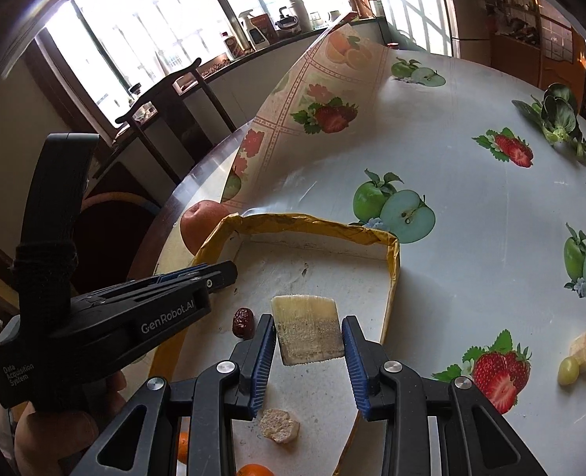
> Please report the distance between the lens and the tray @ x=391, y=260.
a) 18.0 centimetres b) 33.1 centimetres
a
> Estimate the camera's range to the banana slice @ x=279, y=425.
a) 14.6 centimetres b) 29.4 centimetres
a
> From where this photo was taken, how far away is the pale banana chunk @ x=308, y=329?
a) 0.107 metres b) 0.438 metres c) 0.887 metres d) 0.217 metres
a
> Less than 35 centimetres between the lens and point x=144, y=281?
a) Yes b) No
a
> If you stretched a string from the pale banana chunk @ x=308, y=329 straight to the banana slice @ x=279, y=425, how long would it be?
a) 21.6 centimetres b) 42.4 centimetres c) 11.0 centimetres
c
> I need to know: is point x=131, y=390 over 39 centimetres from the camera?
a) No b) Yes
a
